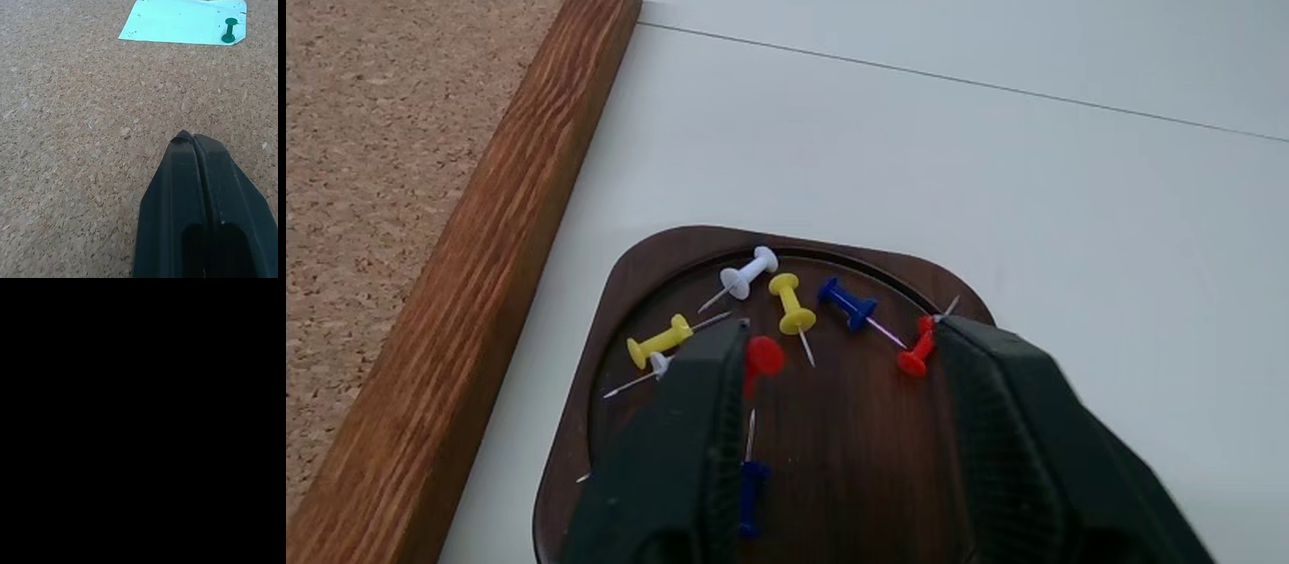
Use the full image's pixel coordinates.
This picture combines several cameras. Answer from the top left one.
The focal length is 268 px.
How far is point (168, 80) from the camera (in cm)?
13.7
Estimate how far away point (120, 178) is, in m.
0.104
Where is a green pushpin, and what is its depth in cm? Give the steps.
Position in the image: (229, 31)
Edges: (227, 42), (231, 18)
Apparent size = sqrt((231 - 227)**2 + (42 - 18)**2) = 24 px
True size ~ 1.4 cm
Distance from the camera = focal length * true size / apparent size = 268 * 1.4 / 24 = 15.6 cm
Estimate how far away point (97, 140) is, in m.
0.116
